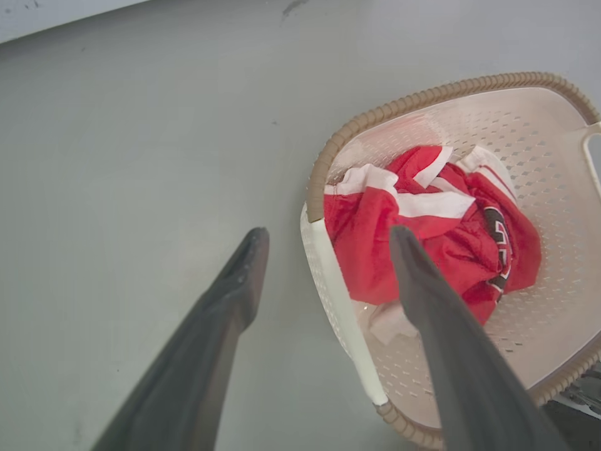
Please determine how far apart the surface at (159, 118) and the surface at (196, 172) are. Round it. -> 3 inches
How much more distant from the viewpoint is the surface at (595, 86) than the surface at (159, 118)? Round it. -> 4 inches
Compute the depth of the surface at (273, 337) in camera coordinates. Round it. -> 13 inches
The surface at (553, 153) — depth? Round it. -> 12 inches
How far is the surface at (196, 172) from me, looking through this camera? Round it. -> 14 inches
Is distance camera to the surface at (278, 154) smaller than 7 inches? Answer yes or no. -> no
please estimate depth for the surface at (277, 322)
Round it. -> 13 inches
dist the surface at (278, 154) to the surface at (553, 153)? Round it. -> 12 inches
